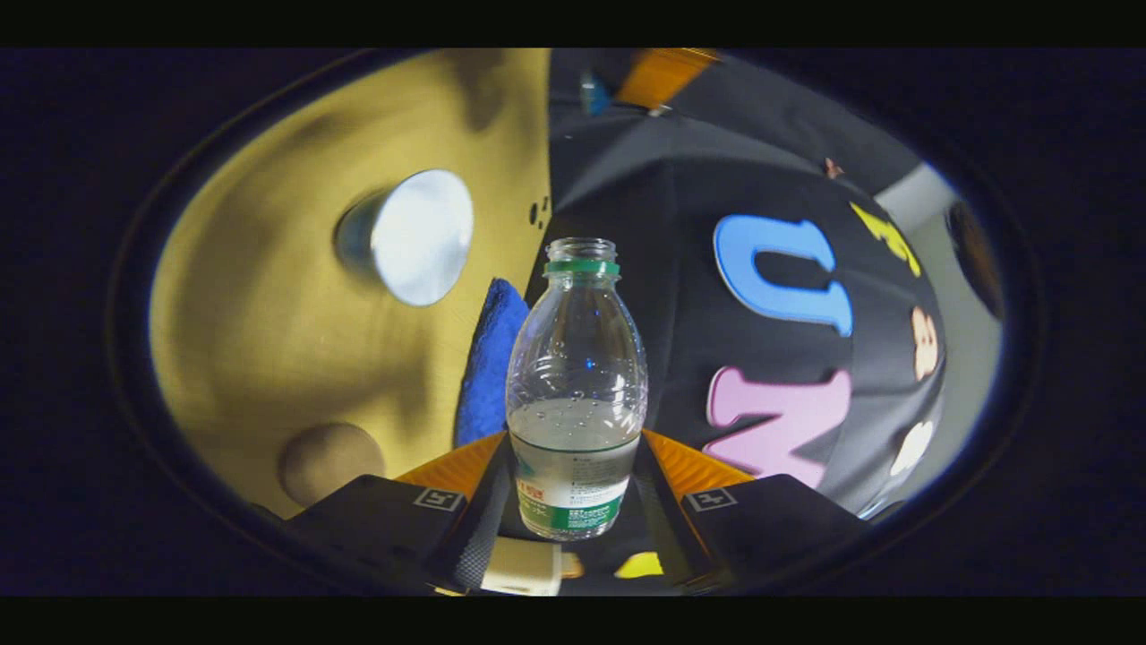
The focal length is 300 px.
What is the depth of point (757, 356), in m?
0.48
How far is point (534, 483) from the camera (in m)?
0.12
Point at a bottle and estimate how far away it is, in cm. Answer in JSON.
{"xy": [578, 370], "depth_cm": 10.9}
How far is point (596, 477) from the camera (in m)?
0.11
